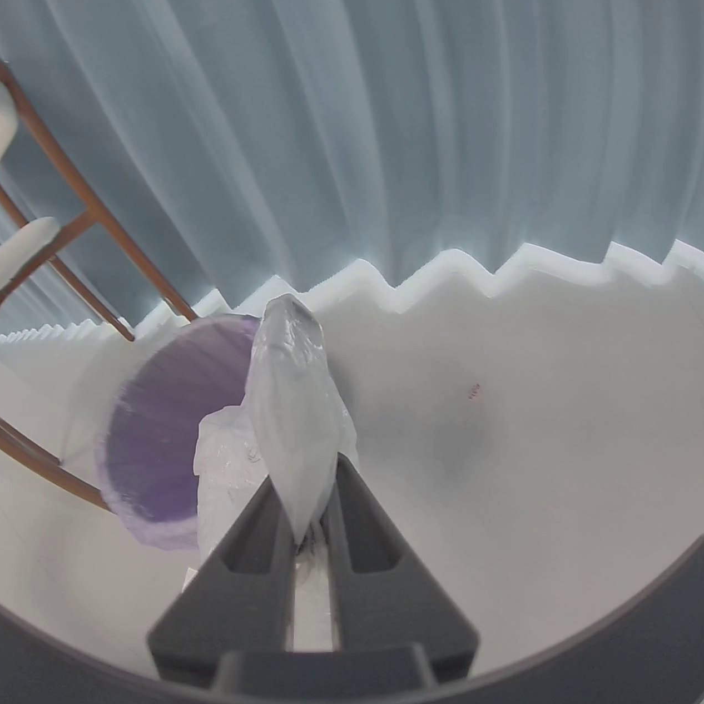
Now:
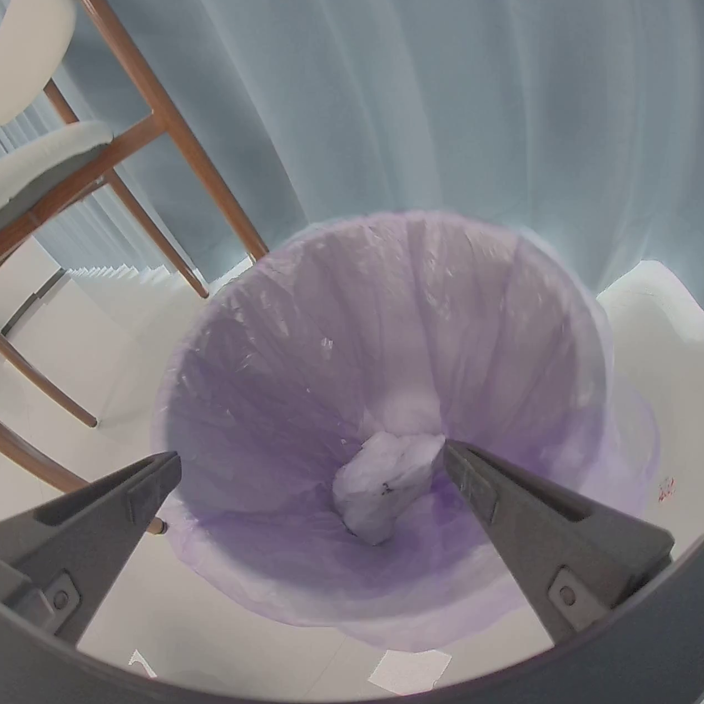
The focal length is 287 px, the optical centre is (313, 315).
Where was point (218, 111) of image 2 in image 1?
[128, 195]
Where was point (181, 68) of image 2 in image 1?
[97, 164]
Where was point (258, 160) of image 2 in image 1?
[162, 228]
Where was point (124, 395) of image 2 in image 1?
[78, 433]
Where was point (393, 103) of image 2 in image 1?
[244, 188]
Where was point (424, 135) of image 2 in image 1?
[265, 206]
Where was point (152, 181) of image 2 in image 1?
[78, 250]
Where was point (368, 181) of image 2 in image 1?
[240, 235]
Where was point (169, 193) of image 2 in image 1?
[94, 258]
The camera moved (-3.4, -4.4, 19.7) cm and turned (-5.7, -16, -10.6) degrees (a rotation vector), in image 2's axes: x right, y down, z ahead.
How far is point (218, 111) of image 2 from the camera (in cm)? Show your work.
In image 1: (128, 195)
Lens distortion: too large to triangulate
Estimated depth: about 39.8 cm
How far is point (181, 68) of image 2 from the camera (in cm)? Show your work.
In image 1: (97, 164)
Lens distortion: too large to triangulate
Estimated depth: about 35.2 cm
